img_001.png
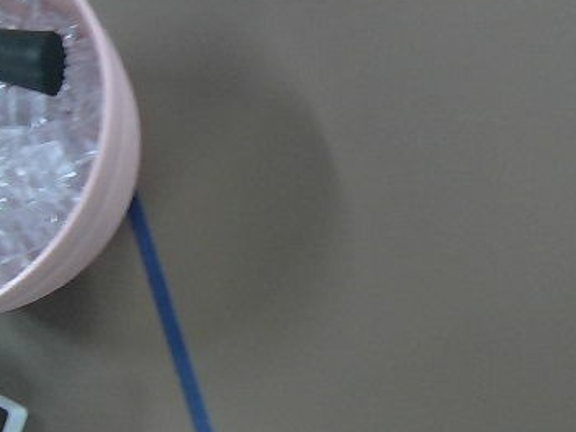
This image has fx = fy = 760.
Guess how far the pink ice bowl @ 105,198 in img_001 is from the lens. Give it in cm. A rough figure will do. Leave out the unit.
38
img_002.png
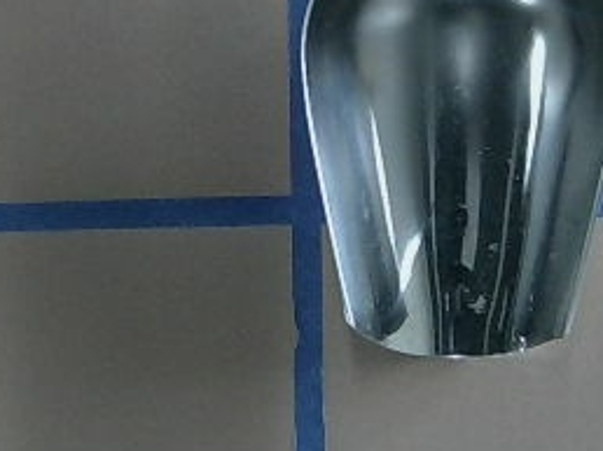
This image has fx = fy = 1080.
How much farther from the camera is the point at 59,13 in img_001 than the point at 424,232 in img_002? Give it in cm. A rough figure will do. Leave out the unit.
7
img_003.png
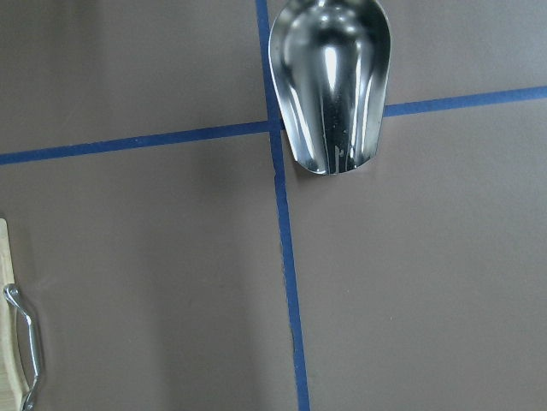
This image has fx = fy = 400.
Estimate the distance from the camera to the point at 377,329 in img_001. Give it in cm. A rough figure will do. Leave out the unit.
39
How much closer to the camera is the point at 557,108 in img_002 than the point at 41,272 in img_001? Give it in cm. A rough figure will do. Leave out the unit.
5
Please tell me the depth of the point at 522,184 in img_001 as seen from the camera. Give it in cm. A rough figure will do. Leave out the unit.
39
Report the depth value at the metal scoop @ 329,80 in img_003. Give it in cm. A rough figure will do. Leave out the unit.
32
